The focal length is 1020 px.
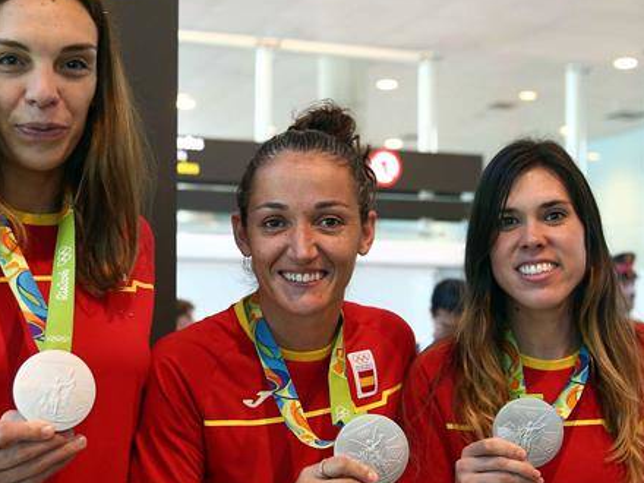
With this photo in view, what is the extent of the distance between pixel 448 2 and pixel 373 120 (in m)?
5.75

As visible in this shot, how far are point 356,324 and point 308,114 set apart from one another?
0.47 metres

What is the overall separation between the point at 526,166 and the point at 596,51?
34.7 ft

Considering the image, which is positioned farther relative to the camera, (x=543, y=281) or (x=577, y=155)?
(x=577, y=155)

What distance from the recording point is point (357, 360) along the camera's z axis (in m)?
2.15

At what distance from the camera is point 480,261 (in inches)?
91.5

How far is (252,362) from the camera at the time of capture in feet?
6.83

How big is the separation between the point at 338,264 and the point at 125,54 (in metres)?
0.99

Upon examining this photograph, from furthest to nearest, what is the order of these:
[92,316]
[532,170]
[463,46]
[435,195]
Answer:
[463,46] → [435,195] → [532,170] → [92,316]

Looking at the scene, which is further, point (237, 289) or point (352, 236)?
point (237, 289)

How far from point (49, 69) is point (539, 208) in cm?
107

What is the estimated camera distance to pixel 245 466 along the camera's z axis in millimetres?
2025

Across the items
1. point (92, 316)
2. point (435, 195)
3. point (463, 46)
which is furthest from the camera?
point (463, 46)

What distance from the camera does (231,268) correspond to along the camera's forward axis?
408 inches

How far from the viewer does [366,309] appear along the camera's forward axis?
2.39 metres

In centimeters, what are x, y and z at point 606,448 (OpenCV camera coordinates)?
(60, 44, 216)

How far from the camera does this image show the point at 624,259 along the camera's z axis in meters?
6.19

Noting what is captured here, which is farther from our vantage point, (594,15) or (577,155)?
(577,155)

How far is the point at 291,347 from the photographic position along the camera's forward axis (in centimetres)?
211

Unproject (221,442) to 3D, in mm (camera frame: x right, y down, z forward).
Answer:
(-199, 399, 2023)

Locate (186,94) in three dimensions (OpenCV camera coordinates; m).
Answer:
(-1.86, -2.01, 14.08)

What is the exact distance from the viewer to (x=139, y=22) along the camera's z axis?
8.83ft

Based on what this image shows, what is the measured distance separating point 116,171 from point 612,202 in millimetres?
14593
